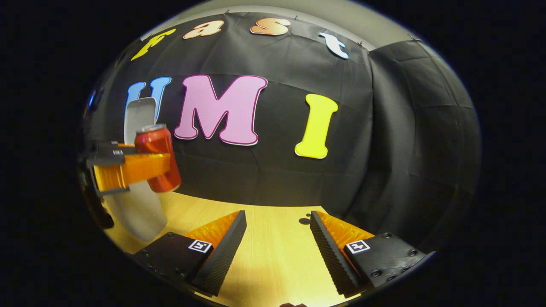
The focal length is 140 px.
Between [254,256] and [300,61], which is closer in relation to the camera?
[254,256]

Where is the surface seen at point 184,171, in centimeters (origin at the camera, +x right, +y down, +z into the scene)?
(-39.9, 7.1, 50.7)

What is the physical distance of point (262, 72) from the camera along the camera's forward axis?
43.1cm

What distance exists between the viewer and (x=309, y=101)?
0.485 meters

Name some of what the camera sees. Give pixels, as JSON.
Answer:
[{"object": "can", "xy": [153, 142]}]

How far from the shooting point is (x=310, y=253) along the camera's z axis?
33.6cm

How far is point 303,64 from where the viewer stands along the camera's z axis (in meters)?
0.453

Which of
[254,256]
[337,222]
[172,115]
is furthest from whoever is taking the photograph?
[172,115]

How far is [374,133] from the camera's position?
58.8 centimetres

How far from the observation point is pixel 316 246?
372 mm

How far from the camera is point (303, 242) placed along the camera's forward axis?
39.7 centimetres

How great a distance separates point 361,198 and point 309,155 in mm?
448

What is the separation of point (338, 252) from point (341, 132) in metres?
0.595

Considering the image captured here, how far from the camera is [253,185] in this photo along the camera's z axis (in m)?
0.580

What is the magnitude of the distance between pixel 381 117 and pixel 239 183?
0.816m

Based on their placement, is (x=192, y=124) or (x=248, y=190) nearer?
(x=192, y=124)

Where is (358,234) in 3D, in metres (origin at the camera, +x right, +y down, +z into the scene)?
(0.067, 0.070, 0.077)

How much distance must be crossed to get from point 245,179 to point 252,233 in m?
0.254
